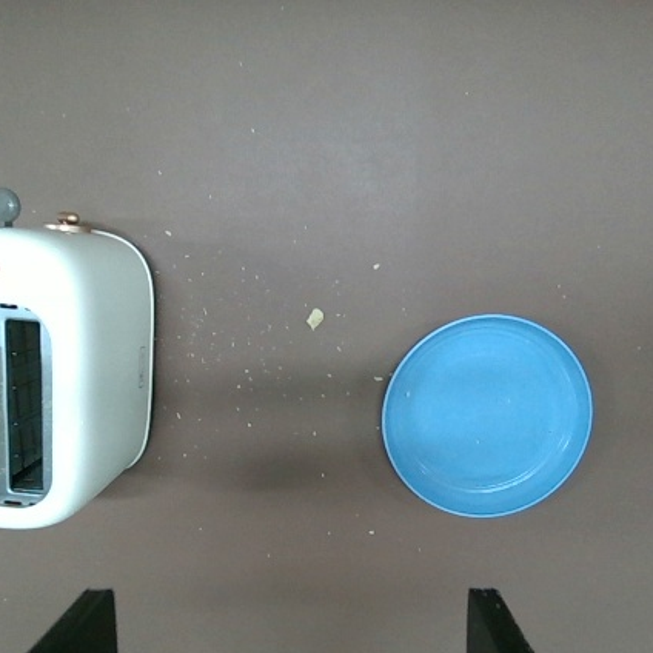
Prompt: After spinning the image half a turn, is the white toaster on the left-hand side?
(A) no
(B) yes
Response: A

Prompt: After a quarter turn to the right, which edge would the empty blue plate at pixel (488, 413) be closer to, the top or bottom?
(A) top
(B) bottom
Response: B

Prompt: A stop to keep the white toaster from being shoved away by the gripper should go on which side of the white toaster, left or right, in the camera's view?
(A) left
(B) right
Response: A

